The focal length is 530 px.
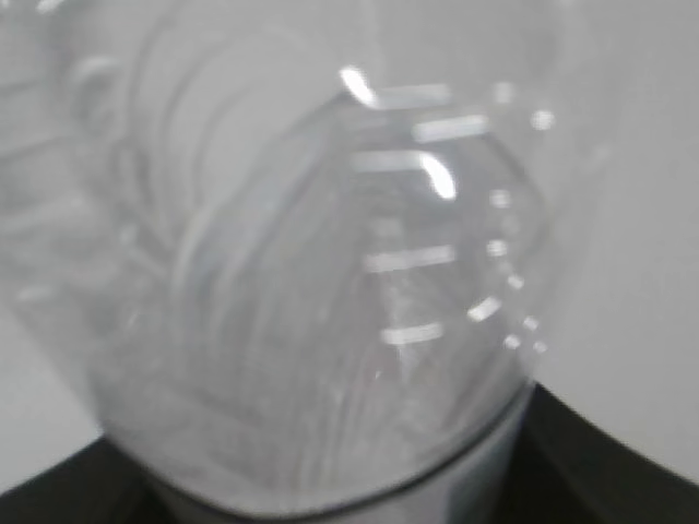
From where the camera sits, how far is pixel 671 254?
0.900 ft

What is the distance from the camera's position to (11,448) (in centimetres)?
29.0

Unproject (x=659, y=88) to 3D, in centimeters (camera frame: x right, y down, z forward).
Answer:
(18.3, -9.1, 32.2)

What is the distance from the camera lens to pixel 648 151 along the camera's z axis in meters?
0.303

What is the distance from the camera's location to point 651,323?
10.25 inches

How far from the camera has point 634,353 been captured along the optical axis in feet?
0.838

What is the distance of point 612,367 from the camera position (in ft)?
0.834

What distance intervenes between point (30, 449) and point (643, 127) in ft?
1.291

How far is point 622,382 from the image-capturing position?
0.251 m

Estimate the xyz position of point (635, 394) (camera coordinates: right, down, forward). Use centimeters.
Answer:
(12.9, 7.0, 24.7)

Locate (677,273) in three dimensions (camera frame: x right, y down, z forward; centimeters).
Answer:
(16.2, 1.5, 26.9)

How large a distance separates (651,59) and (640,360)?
191mm

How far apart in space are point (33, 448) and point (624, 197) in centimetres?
35.7

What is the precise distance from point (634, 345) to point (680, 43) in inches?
7.97

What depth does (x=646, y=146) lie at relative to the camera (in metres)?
0.305

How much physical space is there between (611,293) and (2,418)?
0.321 metres

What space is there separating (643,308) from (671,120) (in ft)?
0.392

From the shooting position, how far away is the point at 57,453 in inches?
12.68
